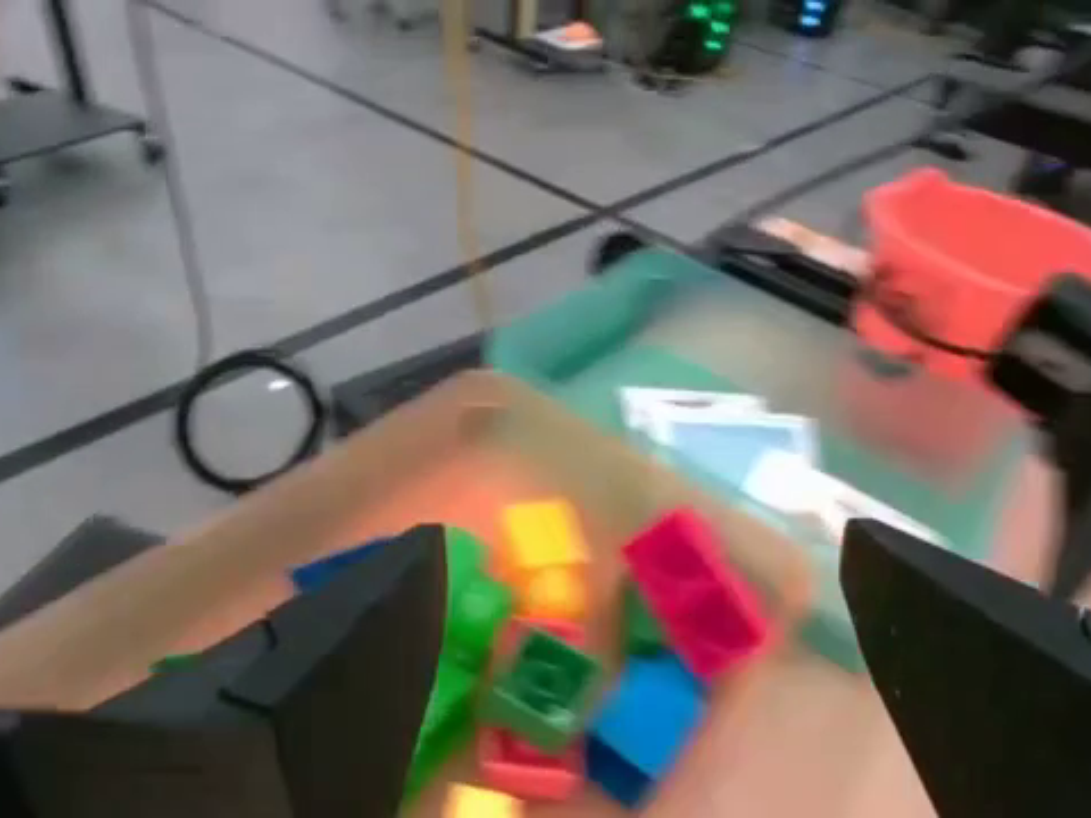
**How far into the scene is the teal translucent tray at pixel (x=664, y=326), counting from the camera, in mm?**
It's about 524 mm away.

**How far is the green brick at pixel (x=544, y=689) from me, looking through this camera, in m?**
The camera is 0.262 m from the green brick at pixel (x=544, y=689).

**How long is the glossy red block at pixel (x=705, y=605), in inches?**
Looks like 2.4 in.

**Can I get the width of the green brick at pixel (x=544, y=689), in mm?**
33 mm wide.

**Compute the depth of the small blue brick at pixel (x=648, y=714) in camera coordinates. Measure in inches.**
It's about 10.5 in away.

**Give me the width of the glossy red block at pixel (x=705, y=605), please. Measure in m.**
It's about 0.035 m across.

